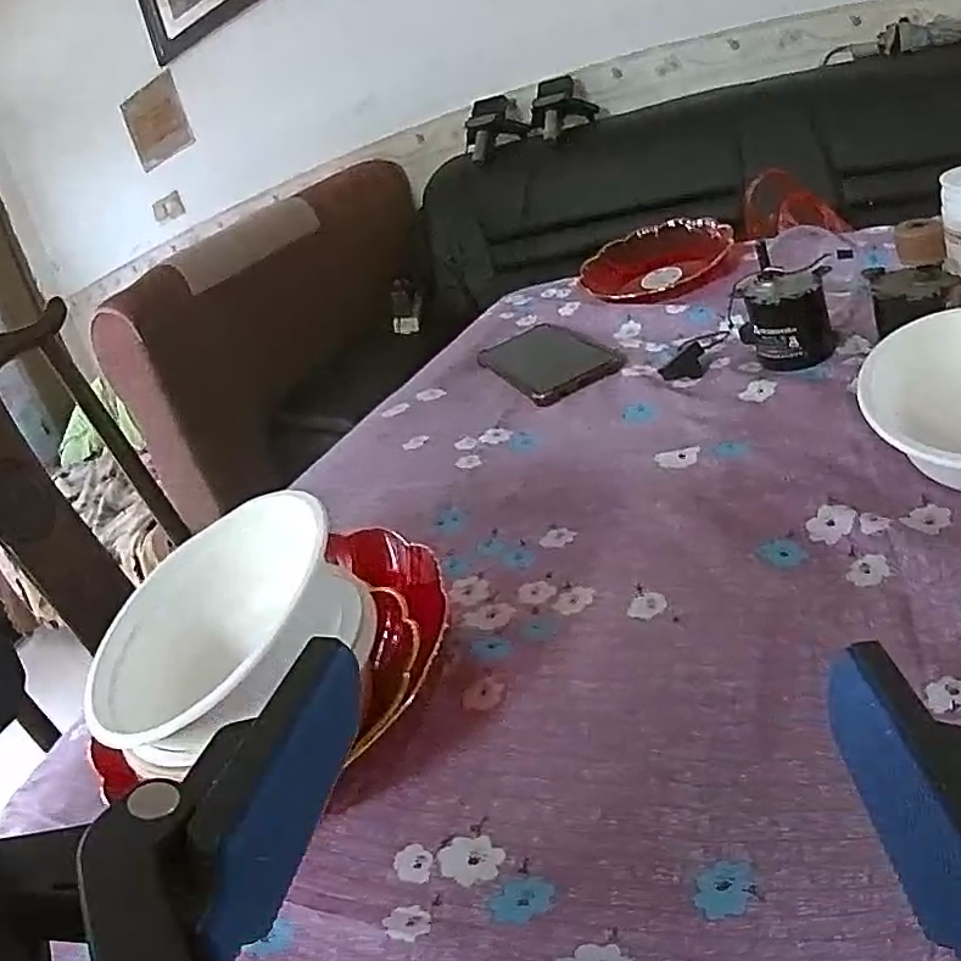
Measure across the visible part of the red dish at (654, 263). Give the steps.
Real size ≈ 16.4 cm
Edge pixels: (579, 284), (734, 242)
Apparent size = √((734 - 579)² + (284 - 242)²) = 161 px
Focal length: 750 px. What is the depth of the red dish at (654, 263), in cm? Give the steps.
Depth = focal length · real size / apparent size = 750 · 16.4 / 161 = 76.4 cm
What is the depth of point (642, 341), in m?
0.635
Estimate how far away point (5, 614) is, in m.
2.235
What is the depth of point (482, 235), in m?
1.736
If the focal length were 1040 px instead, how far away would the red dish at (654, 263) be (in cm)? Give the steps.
Depth = focal length · real size / apparent size = 1040 · 16.4 / 161 = 105.9 cm
